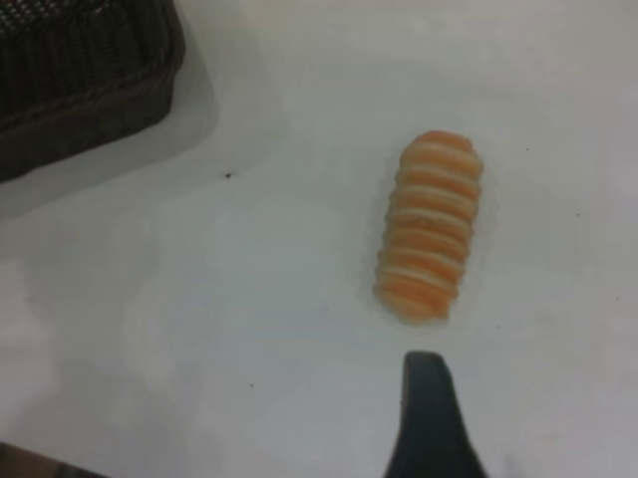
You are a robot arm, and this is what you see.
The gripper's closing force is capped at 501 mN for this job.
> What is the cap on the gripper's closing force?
The closing force is capped at 501 mN.
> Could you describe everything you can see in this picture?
A ridged, golden-orange piece that looks like bread or a pastry lies on a whitish tabletop. Part of a dark woven basket shows in the upper left corner, and a blurry dark finger, probably the gripper's, pokes in from the bottom. A brownish edge is also just visible in the lower left corner.
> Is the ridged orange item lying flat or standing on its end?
It is lying flat on the surface.
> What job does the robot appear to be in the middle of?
It looks like the gripper is being moved to pick up an item from the white surface, perhaps to put it in the basket.
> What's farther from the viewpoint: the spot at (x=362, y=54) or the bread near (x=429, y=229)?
The spot at (x=362, y=54)
